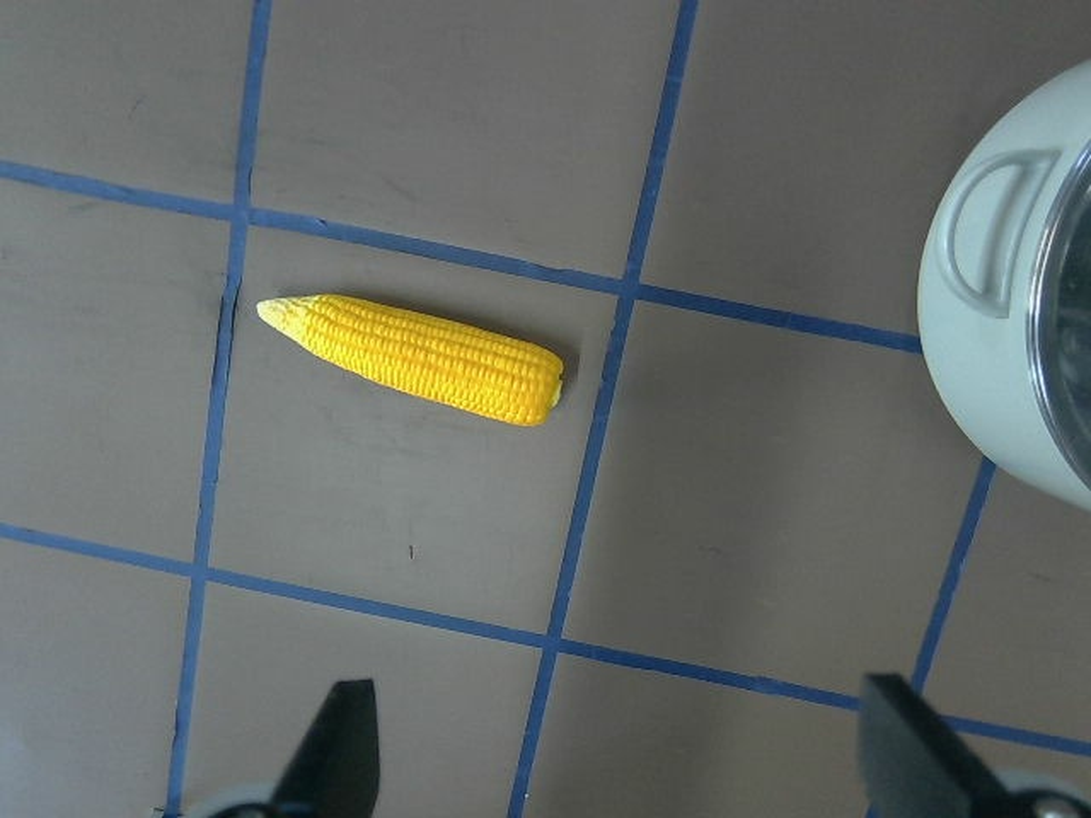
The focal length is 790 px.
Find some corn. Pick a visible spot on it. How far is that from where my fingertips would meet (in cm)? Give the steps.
Where the fingertips would meet: at (611, 695), depth ≈ 16.0 cm
Corn: at (456, 365), depth ≈ 44.3 cm
Ahead = object depth − fingertip depth = 44.3 − 16.0 = 28.3 cm
Right of the fingertips ≈ -6.6 cm
Down from the fingertips ≈ -8.2 cm
Total distance = √(ahead² + right² + down²) = √(28.3² + (-6.6)² + (-8.2)²) = 30.2 cm
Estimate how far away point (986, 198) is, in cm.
37.0
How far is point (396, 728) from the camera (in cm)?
54.3
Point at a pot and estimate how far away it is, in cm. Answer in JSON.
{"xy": [1006, 264], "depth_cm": 35.5}
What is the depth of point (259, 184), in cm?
47.7
